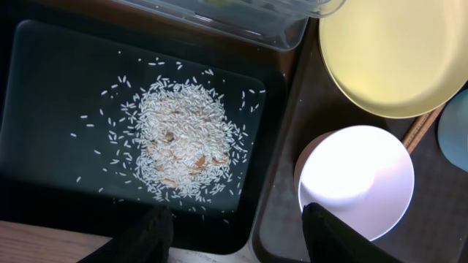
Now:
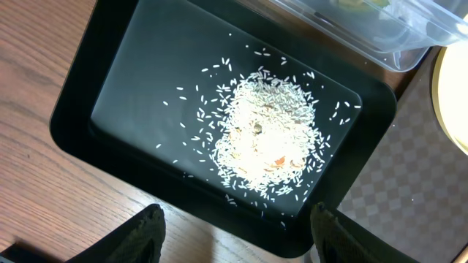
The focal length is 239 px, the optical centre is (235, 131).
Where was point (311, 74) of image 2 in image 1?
[210, 71]
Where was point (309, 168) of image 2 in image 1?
[235, 161]
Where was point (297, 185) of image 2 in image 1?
[229, 180]
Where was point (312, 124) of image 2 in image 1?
[224, 118]
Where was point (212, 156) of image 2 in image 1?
[136, 175]
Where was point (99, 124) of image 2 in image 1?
[8, 174]
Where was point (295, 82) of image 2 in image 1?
[196, 83]
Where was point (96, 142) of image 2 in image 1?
[8, 194]
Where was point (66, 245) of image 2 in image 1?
out of view
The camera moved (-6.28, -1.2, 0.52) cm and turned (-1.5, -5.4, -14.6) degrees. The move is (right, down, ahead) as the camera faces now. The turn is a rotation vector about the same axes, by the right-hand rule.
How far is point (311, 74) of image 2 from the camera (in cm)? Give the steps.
In image 1: (210, 71)
Lens distortion: small
With the camera's turn undone = (210, 71) rotated by (1.5, 5.4, 14.6) degrees = (249, 63)
Shift in x = 249 - 311 = -62 px
Pixels from centre = 249 - 235 = 14 px
Depth = (focal length × move right - pixels from centre × move ahead) / shift = (239 × (-6.28) - 14 × 0.52) / (-62) = (-1500.92 - 7.28) / (-62) = -1508.2 / (-62) = 24.3 cm
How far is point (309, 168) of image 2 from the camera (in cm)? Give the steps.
In image 1: (235, 161)
Lens distortion: small
With the camera's turn undone = (235, 161) rotated by (1.5, 5.4, 14.6) degrees = (251, 157)
Shift in x = 251 - 309 = -58 px
Pixels from centre = 251 - 235 = 16 px
Depth = (focal length × move right - pixels from centre × move ahead) / shift = (239 × (-6.28) - 16 × 0.52) / (-58) = (-1500.92 - 8.32) / (-58) = -1509.24 / (-58) = 26.0 cm
